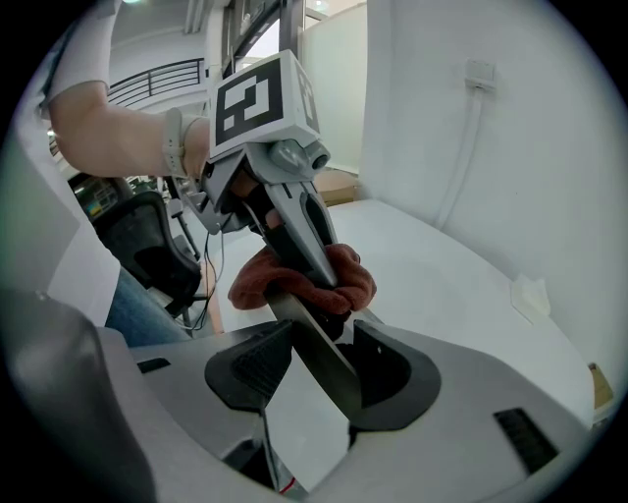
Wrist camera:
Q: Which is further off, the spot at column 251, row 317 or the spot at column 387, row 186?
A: It would be the spot at column 387, row 186.
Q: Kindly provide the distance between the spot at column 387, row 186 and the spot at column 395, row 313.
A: Close to 494 millimetres.
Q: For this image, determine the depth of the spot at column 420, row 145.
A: The camera is 370 millimetres from the spot at column 420, row 145.
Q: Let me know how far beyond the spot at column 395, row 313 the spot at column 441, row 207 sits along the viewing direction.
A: About 195 millimetres further away.
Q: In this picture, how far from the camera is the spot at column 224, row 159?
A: I'd estimate 94 millimetres.
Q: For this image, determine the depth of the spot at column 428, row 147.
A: I'd estimate 355 millimetres.
